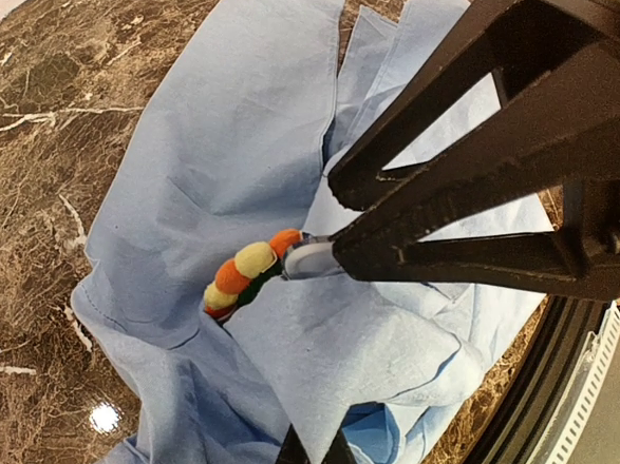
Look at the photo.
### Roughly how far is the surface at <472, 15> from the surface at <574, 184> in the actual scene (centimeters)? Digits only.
5.2

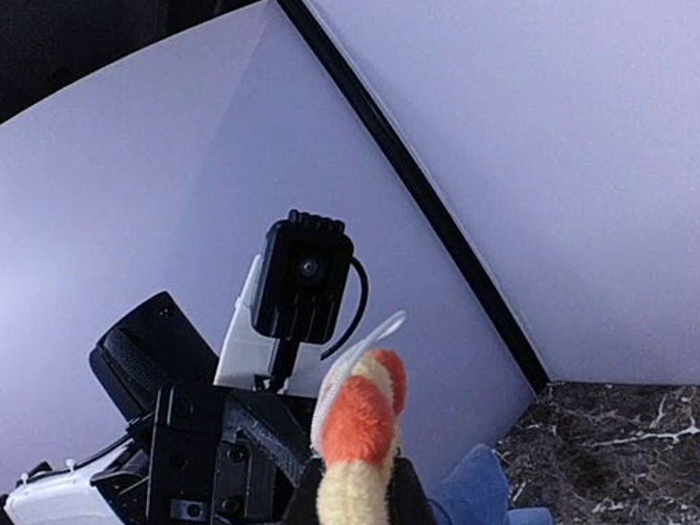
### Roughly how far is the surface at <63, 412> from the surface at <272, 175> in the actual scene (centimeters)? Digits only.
50.4

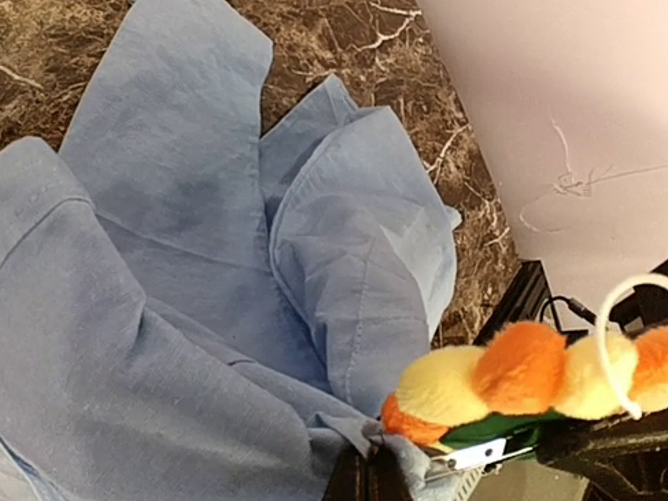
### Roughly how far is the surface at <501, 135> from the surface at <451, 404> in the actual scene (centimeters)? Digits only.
68.0

